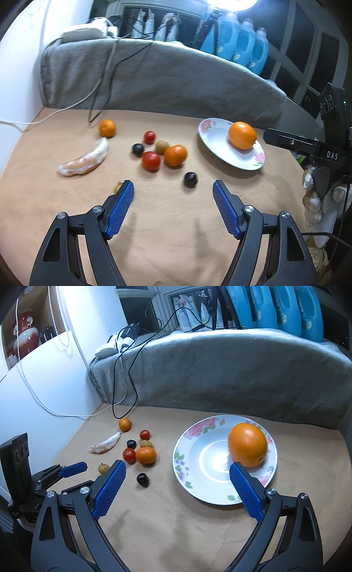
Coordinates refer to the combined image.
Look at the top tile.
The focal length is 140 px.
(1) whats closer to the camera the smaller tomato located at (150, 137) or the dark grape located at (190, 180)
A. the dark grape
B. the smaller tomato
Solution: A
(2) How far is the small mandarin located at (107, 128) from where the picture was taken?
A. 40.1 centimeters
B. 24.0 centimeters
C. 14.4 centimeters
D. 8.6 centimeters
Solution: B
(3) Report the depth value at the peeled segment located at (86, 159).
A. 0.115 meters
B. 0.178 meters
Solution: B
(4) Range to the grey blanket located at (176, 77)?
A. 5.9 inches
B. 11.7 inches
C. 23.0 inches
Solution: B
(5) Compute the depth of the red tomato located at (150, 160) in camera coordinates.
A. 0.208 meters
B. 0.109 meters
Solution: A
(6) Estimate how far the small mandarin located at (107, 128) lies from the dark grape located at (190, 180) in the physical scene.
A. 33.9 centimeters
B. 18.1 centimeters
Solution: B
